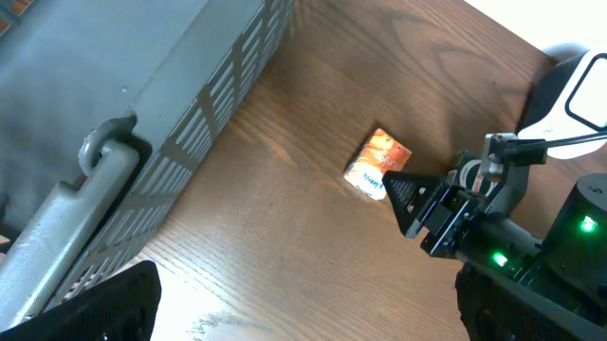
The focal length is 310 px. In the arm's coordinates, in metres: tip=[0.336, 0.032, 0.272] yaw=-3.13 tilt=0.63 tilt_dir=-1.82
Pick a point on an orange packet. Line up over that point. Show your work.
Orange packet: pixel (384, 154)
Where the gripper would land: (259, 234)
Error right in the image ≈ 0.144 m
Error up in the image ≈ 0.096 m
Image right, in the arm's axes = (cos(yaw), sin(yaw)) = (cos(-3.13), sin(-3.13)) = (-1.000, -0.012)
Image up, in the arm's axes = (-sin(yaw), cos(yaw)) = (0.012, -1.000)
Move = error right × image right + error up × image up = 0.144 × (-1.000, -0.012) + 0.096 × (0.012, -1.000) = (-0.143, -0.098) m
New position = tip + move = (0.336, 0.032) + (-0.143, -0.098) = (0.193, -0.066) m
Distance to move = √((-0.143)² + (-0.098)²) = 0.173 m
Lined up to begin with (within 0.02 m)? 0.173 ≥ 0.02, so no
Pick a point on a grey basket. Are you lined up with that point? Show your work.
Grey basket: pixel (167, 70)
Where the gripper would land: (259, 234)
Error right in the image ≈ -0.065 m
Error up in the image ≈ 0.101 m
Image right, in the arm's axes = (cos(yaw), sin(yaw)) = (cos(-3.13), sin(-3.13)) = (-1.000, -0.012)
Image up, in the arm's axes = (-sin(yaw), cos(yaw)) = (0.012, -1.000)
Move = error right × image right + error up × image up = -0.065 × (-1.000, -0.012) + 0.101 × (0.012, -1.000) = (0.066, -0.100) m
New position = tip + move = (0.336, 0.032) + (0.066, -0.100) = (0.402, -0.068) m
Distance to move = √(0.066² + (-0.100)²) = 0.120 m
Lined up (within 0.02 m)? 0.120 ≥ 0.02, so no
